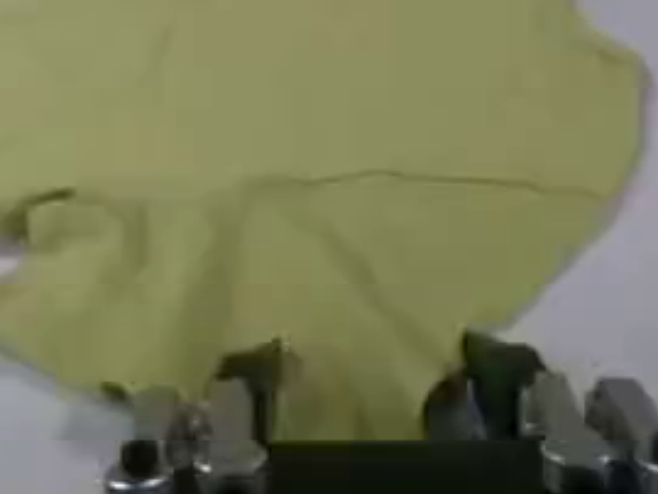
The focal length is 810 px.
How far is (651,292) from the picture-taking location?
22.8 centimetres

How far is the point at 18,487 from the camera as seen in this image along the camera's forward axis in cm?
18.8

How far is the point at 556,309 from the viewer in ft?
0.734

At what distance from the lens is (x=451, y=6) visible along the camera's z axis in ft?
1.163
